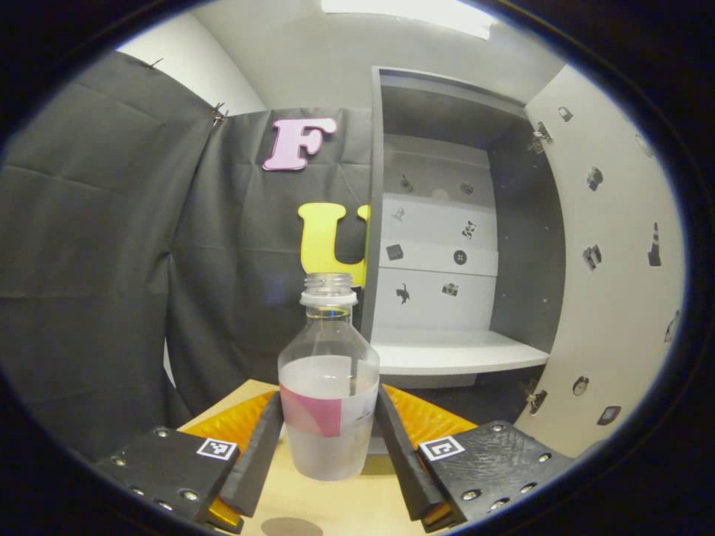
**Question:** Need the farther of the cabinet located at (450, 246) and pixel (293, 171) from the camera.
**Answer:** Pixel (293, 171)

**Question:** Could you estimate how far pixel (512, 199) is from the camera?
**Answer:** 21.8 inches

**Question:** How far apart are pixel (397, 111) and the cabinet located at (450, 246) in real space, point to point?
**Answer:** 18.0 inches

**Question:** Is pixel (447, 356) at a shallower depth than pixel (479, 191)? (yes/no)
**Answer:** Yes

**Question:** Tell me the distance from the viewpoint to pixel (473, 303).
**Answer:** 25.1 inches

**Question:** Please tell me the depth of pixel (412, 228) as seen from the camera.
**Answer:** 25.9 inches

